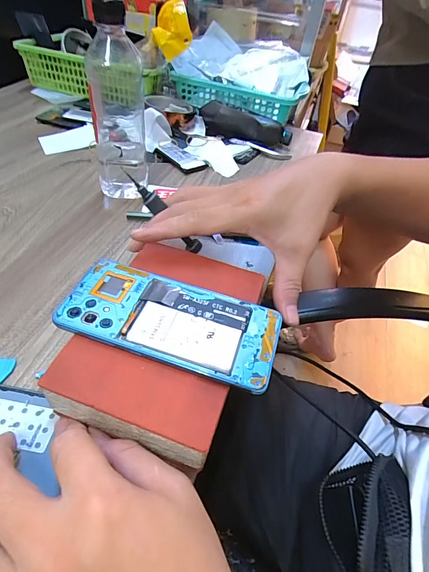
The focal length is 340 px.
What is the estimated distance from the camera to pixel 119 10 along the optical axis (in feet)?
1.025

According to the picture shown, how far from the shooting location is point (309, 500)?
35.9 centimetres

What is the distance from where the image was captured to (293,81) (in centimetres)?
60.1

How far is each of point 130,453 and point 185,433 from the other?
35mm

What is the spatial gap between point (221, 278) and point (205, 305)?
44mm

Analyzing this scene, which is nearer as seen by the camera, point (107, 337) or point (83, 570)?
point (83, 570)

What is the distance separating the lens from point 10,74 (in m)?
0.871

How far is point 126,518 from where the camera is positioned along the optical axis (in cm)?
15.3

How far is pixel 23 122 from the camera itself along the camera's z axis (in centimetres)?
56.2

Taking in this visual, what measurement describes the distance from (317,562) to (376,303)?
12.11 inches

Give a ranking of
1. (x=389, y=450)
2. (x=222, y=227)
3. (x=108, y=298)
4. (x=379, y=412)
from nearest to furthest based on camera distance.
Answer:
(x=108, y=298), (x=222, y=227), (x=389, y=450), (x=379, y=412)

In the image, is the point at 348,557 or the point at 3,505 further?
the point at 348,557

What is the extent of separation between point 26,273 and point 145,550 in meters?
0.272

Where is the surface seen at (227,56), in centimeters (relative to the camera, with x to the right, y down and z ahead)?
(2.5, -44.0, 65.7)

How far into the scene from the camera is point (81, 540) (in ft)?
0.474

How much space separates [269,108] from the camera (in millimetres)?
560

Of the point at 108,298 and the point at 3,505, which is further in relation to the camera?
the point at 108,298

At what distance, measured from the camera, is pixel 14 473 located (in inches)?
6.65

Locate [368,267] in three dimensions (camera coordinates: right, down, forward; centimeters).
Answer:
(38.7, -4.7, 86.9)

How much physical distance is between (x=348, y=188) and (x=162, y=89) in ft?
1.417

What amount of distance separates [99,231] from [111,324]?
17.8 cm

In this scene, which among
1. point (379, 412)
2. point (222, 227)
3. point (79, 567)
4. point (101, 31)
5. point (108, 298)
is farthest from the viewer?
point (379, 412)

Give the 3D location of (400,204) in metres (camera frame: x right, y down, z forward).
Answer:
(0.185, -0.081, 0.344)
